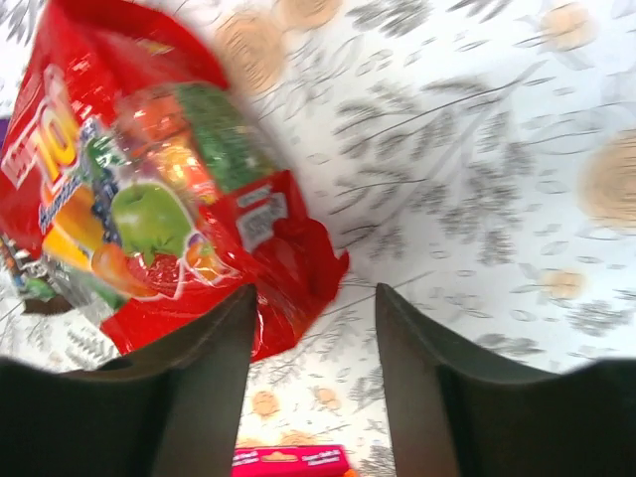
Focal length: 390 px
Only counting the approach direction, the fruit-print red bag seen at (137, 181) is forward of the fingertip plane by 1.5 inches.
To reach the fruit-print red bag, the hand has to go left.
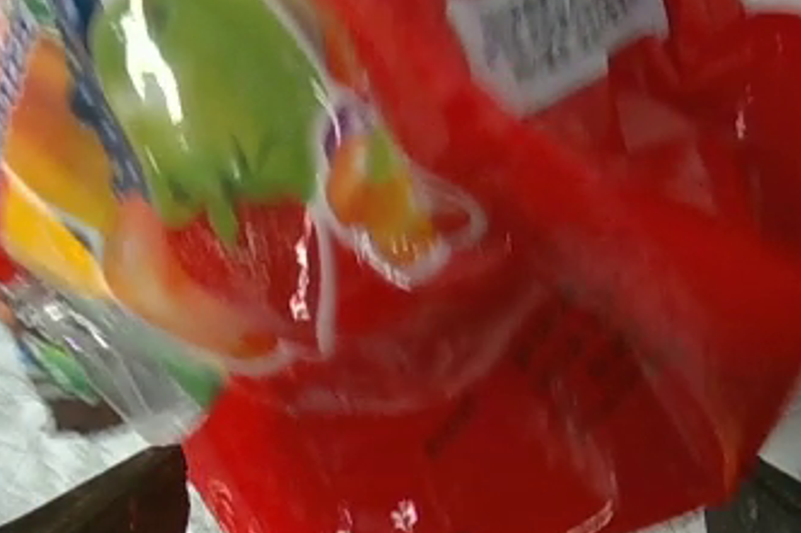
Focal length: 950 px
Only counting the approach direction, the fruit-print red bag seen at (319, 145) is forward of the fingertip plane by 0.6 inches.
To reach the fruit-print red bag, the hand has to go left.
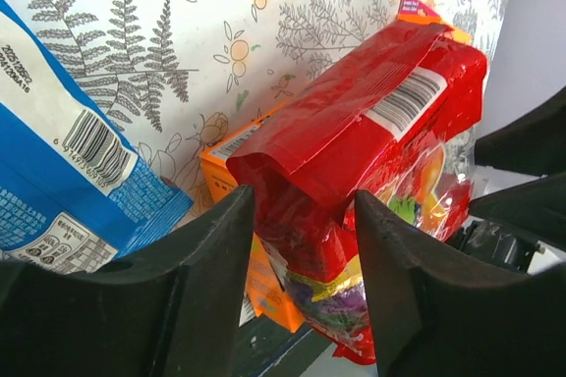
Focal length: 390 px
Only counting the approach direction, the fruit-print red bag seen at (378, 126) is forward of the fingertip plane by 1.2 inches.
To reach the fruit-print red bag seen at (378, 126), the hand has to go right.
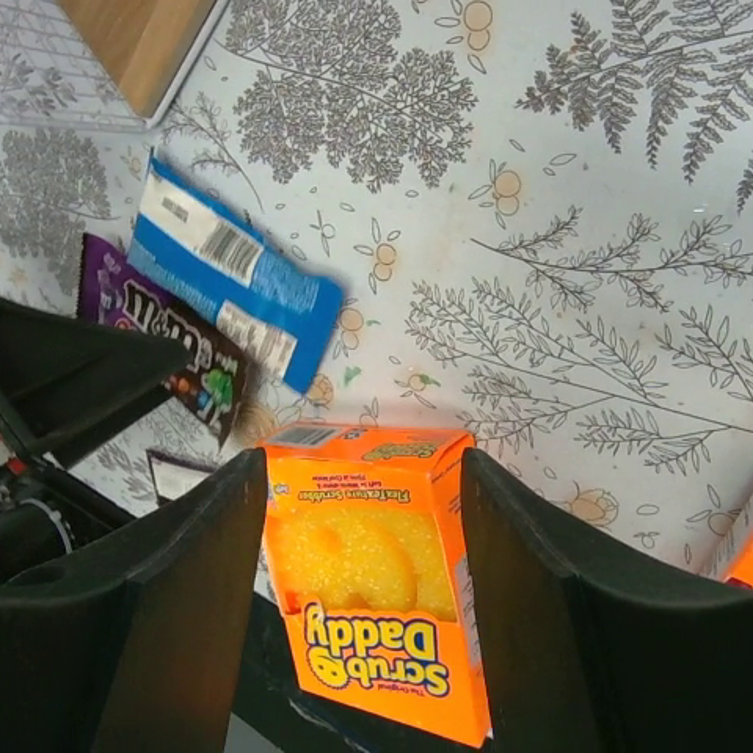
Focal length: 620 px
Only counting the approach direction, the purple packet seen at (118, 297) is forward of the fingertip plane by 7.2 inches.
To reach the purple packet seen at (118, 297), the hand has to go left.
